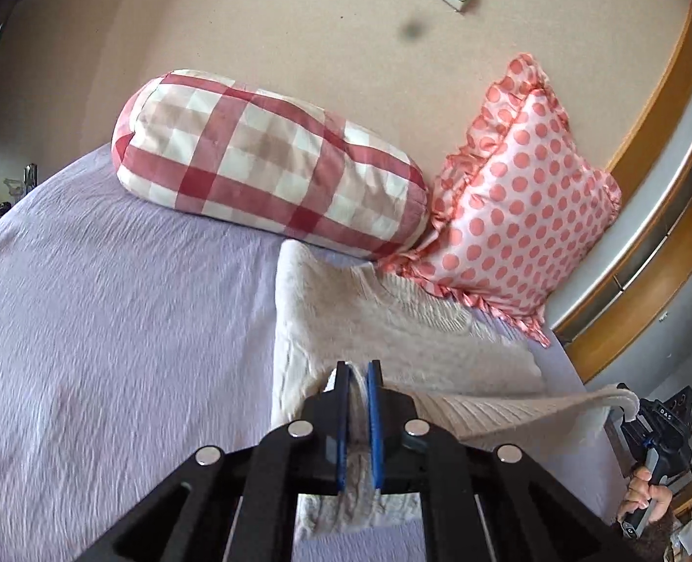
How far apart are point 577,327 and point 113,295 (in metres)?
2.18

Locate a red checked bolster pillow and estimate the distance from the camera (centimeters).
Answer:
(273,167), 29.6 centimeters

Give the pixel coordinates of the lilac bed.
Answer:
[116,343]

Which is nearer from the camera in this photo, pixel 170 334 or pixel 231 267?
pixel 170 334

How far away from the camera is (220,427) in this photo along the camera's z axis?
0.535ft

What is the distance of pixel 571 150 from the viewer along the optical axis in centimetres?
38.6

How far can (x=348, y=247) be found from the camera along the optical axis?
389 millimetres

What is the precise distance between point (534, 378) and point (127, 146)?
2.127 ft

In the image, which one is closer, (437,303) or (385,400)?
(385,400)

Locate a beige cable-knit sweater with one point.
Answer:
(409, 333)

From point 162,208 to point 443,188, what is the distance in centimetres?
39.0

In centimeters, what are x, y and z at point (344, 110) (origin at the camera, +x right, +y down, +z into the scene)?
(-0.5, -26.7, 41.5)

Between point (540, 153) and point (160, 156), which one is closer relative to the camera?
point (160, 156)

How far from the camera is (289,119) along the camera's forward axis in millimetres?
307

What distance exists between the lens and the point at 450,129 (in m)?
0.44

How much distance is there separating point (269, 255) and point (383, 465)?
11.41 inches

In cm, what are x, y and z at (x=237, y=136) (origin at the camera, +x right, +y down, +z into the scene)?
(-11.4, -15.1, 27.2)

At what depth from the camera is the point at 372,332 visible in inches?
12.17

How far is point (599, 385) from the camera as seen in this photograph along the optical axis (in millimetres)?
1380

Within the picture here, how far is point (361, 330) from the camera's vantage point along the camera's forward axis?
0.30m

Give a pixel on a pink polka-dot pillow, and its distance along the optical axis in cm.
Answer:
[516, 212], 42.2 cm
